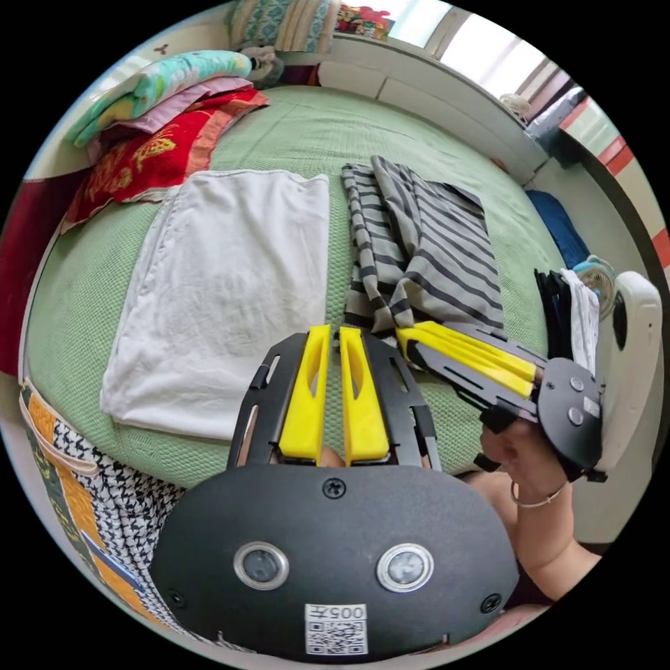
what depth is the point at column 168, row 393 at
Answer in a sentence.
The camera is separated from the point at column 168, row 393 by 16.1 cm.
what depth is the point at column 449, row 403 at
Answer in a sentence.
The camera is separated from the point at column 449, row 403 by 24.1 cm.
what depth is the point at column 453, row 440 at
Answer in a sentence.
The camera is separated from the point at column 453, row 440 by 23.5 cm.
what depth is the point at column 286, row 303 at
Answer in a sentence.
The camera is separated from the point at column 286, row 303 by 19.8 cm.
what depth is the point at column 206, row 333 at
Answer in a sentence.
The camera is separated from the point at column 206, row 333 by 18.3 cm.
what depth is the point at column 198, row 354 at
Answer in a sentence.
The camera is separated from the point at column 198, row 354 by 17.8 cm.
